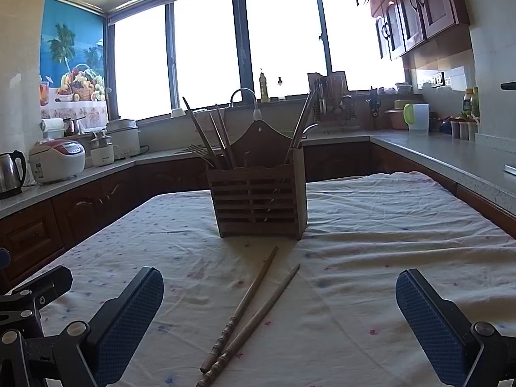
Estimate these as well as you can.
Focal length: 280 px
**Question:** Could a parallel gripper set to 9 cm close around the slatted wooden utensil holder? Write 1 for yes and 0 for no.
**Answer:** 0

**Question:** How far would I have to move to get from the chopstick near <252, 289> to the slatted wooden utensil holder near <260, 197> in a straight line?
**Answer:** 16.6 cm.

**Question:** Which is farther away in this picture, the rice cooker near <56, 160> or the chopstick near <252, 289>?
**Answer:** The rice cooker.

